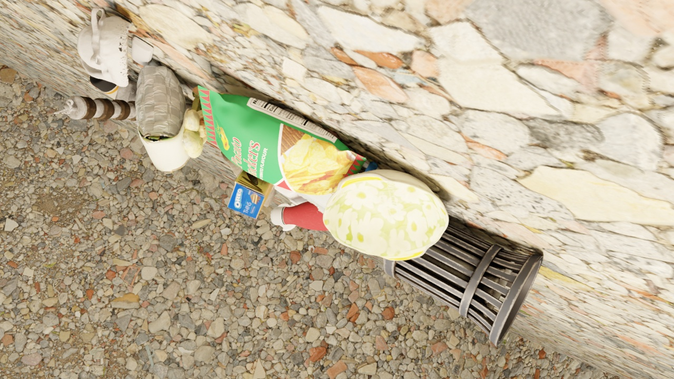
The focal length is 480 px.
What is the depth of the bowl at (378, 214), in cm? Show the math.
Edges: (322, 214), (448, 214)
True size across the line of sight ~ 19.6 cm
Size in the image = 448 - 322 = 126 px
Distance from the camera = focal length * true size / size in the image = 480 * 19.6 / 126 = 74.7 cm
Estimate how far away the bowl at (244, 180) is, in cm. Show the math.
Edges: (222, 154), (272, 189)
True size across the line of sight ~ 15.0 cm
Size in the image = sqrt((272 - 222)**2 + (189 - 154)**2) = 61 px
Distance from the camera = focal length * true size / size in the image = 480 * 15.0 / 61 = 118.0 cm
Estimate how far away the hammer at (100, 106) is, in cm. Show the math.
Edges: (54, 113), (136, 113)
True size across the line of sight ~ 15.6 cm
Size in the image = 136 - 54 = 82 px
Distance from the camera = focal length * true size / size in the image = 480 * 15.6 / 82 = 91.3 cm
